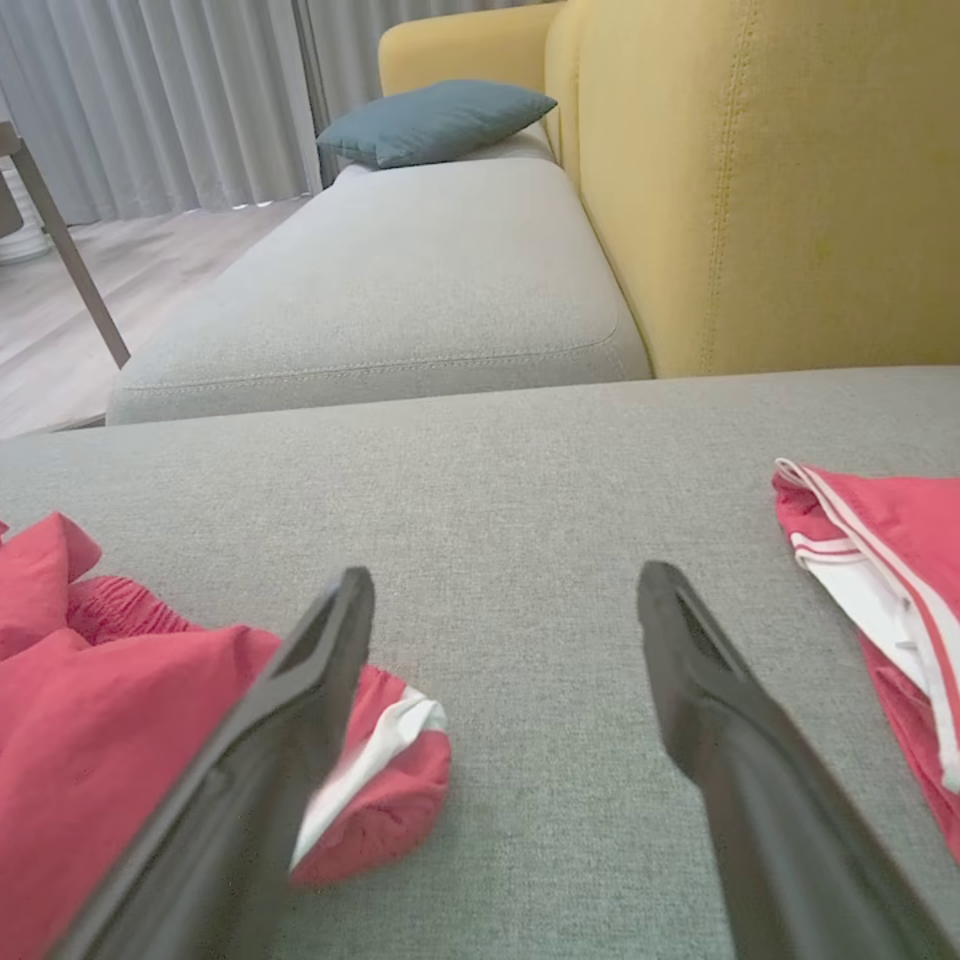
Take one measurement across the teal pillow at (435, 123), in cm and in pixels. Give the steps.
Actual size ≈ 53.0 cm
Edge pixels: (334, 151), (540, 94)
Size in pixels = √((540 - 334)² + (151 - 94)²) = 214 px
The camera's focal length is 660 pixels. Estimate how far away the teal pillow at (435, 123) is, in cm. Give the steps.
Distance from the camera = focal length × actual size / size in pixels = 660 × 53.0 / 214 = 163.5 cm
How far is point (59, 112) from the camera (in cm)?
327.9
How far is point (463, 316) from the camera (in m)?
0.650
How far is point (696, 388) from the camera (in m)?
0.438
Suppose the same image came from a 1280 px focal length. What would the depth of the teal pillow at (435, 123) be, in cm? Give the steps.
Distance from the camera = focal length × actual size / size in pixels = 1280 × 53.0 / 214 = 317.0 cm
